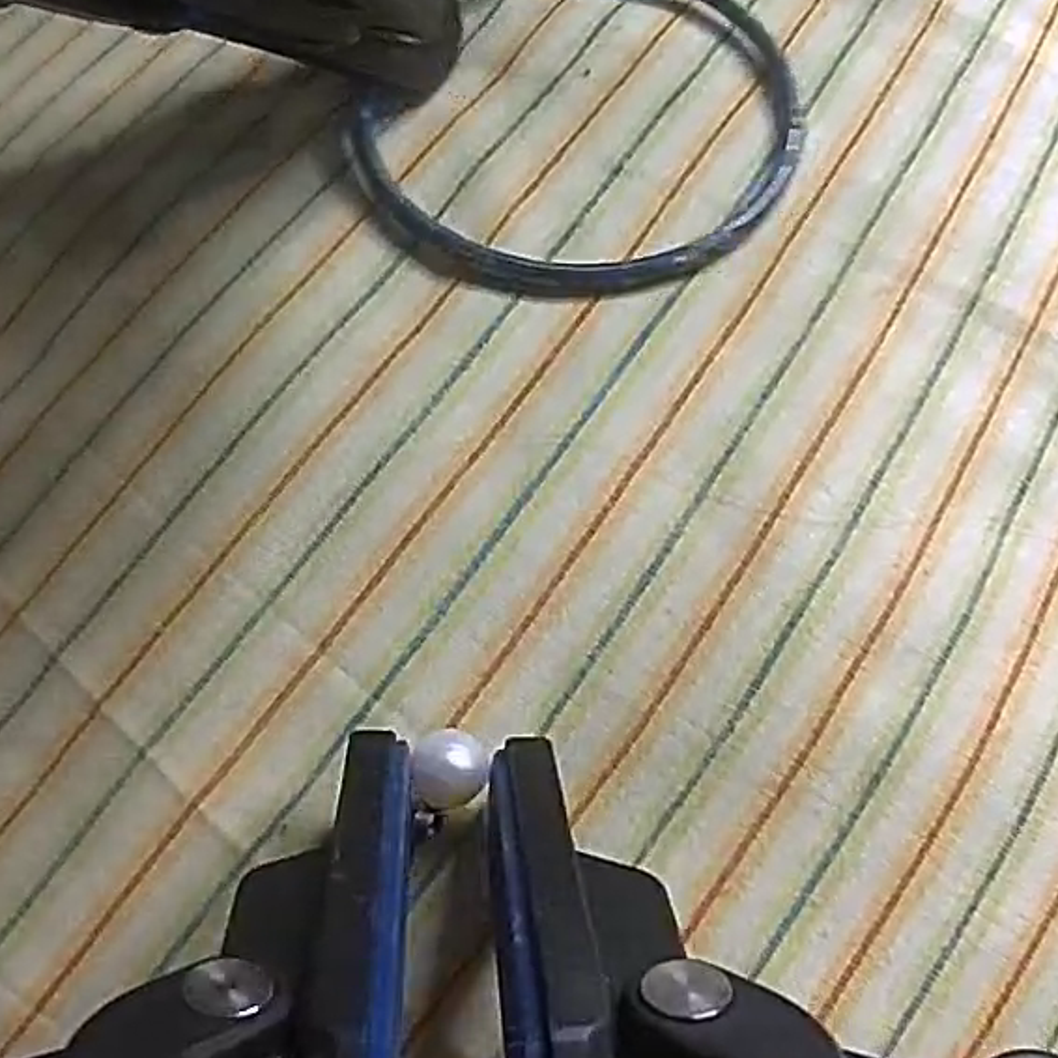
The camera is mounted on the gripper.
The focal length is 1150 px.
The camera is 13 cm above the table.
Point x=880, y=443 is 0 cm above the table.
